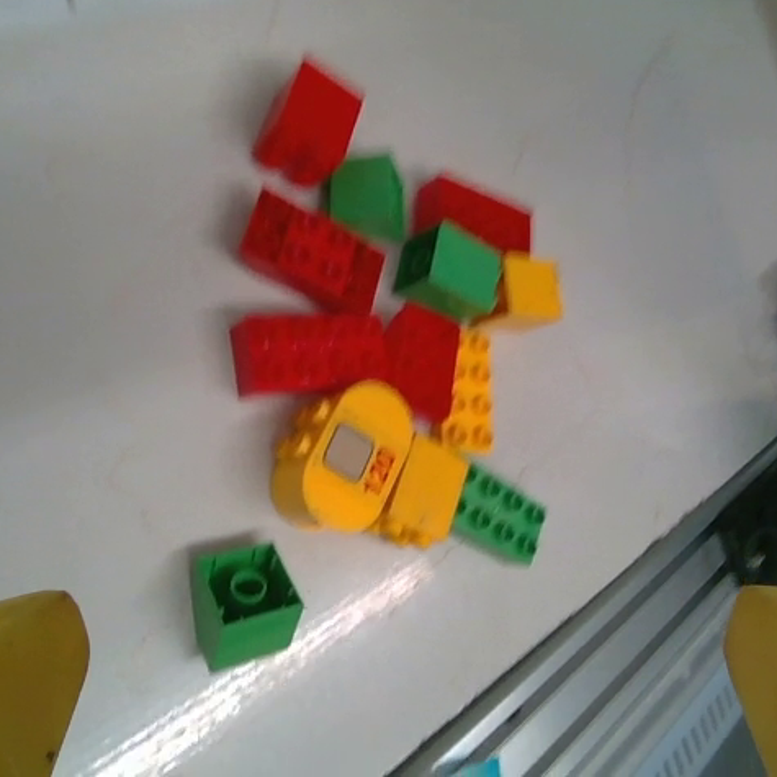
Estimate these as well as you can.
From the viewpoint of this photo, the square green brick @ (249, 606) is 9.1 inches away.
Relative to the camera, the red plastic brick @ (306, 131) sits at a depth of 10.6 inches.
The square green brick @ (249, 606) is roughly 1.5 inches across.
Going straight from the red plastic brick @ (306, 131) to the square green brick @ (249, 606) covers 7.5 inches.
